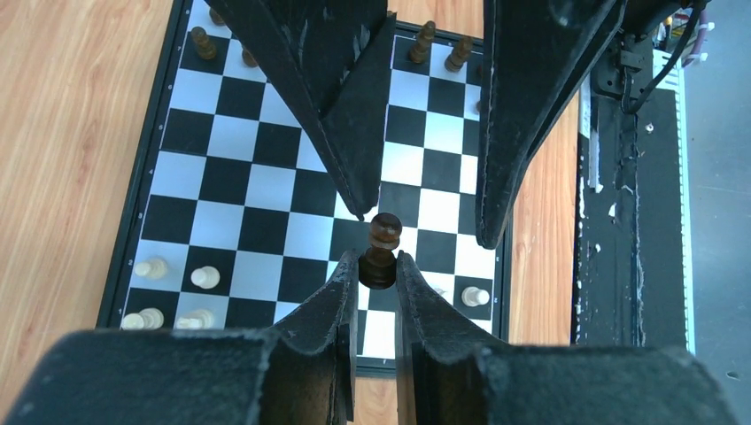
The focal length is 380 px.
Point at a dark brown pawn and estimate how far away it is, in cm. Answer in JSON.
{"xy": [421, 48], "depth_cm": 33.8}
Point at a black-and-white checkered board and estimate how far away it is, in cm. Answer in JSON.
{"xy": [246, 214], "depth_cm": 30.2}
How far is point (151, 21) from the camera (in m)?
0.338
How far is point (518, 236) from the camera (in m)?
0.365
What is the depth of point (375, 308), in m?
0.308
